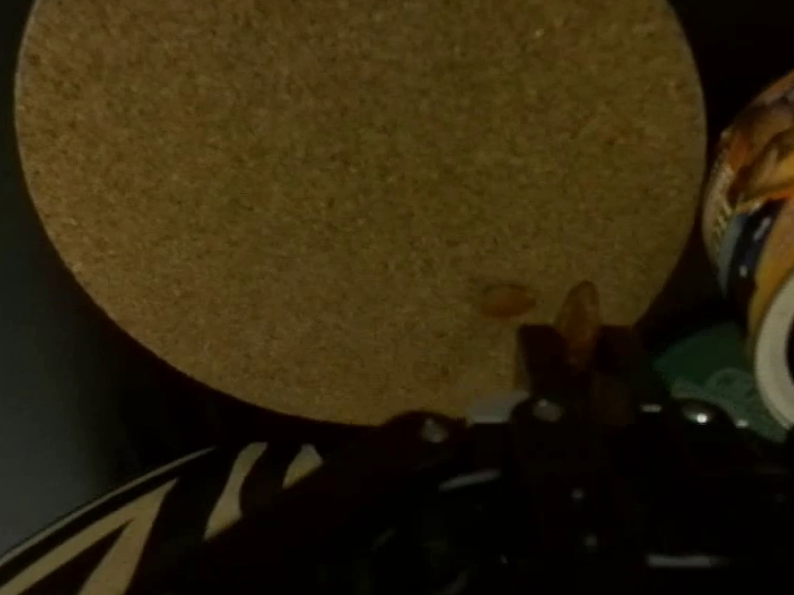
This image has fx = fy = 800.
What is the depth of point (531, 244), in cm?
22.1
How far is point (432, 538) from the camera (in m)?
0.121
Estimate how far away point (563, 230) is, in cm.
21.8
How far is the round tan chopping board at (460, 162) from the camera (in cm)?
20.8
